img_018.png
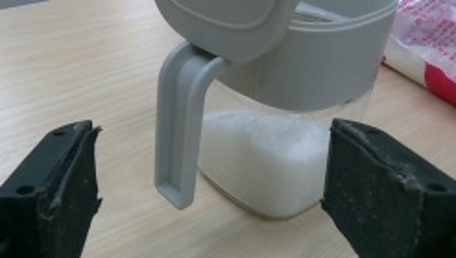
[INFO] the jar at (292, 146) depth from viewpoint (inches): 7.3
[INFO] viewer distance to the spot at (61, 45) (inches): 14.4
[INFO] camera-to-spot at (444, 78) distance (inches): 11.8
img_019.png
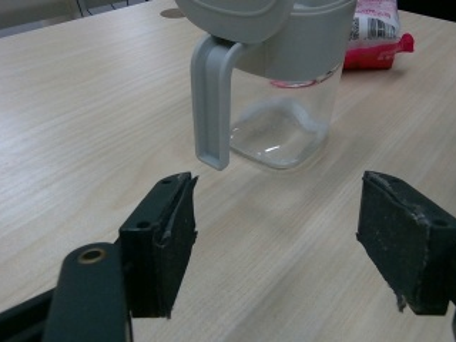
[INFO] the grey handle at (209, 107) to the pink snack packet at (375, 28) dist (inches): 8.4
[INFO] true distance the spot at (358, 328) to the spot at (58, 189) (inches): 7.6
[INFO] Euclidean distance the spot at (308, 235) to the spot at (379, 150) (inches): 4.0
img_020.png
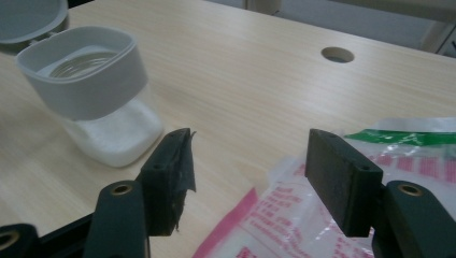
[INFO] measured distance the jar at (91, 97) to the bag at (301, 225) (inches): 6.4
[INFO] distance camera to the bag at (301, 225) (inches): 5.4
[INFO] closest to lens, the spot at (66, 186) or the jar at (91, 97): jar at (91, 97)
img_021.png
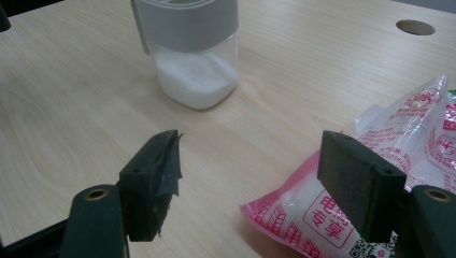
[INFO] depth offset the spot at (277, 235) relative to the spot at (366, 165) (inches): 3.0
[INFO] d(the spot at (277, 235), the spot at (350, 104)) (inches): 6.3
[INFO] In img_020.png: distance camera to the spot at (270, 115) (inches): 10.8
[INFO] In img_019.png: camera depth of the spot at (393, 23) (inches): 11.4
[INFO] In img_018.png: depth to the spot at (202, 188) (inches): 8.7
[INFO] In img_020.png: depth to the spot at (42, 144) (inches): 9.8
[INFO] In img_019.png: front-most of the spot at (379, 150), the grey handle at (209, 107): grey handle at (209, 107)
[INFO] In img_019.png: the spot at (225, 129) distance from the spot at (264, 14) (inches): 2.4
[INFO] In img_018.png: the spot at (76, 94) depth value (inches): 11.5
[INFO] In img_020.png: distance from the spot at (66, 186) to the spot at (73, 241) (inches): 7.3
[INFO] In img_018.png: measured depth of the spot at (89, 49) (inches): 14.2
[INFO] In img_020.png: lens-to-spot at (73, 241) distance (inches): 2.5
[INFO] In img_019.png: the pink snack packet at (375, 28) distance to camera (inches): 11.1
